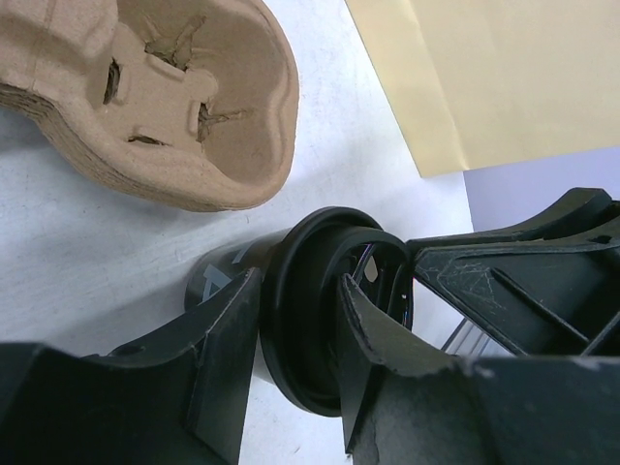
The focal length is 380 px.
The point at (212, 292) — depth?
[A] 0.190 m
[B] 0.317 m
A
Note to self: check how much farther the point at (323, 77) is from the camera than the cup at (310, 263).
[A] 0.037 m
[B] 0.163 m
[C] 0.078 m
B
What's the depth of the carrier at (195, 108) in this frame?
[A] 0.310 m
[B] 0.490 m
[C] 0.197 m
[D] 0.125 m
C
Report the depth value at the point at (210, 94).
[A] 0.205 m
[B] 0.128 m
A
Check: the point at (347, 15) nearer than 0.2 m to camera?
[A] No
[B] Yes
A
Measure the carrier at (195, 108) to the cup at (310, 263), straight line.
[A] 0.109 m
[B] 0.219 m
A
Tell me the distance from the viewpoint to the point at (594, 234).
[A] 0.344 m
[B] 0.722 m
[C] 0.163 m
C
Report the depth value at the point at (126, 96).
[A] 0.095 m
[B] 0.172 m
B
